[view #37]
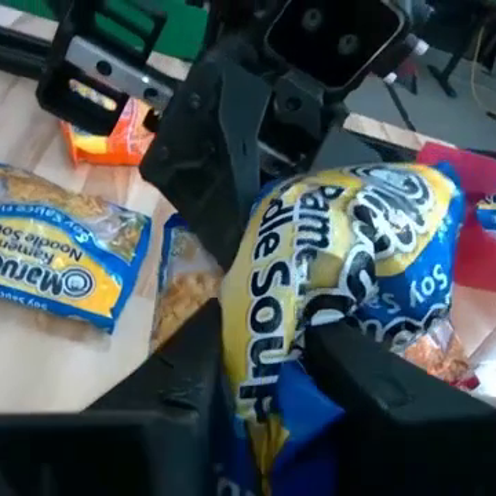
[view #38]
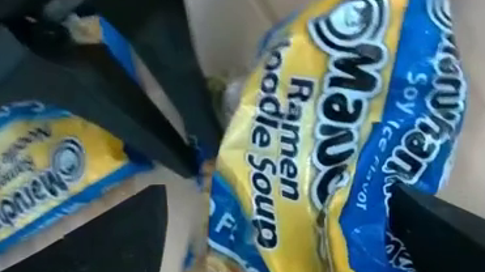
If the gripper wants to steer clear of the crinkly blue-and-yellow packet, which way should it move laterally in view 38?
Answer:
left
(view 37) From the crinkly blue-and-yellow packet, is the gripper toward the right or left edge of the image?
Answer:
right
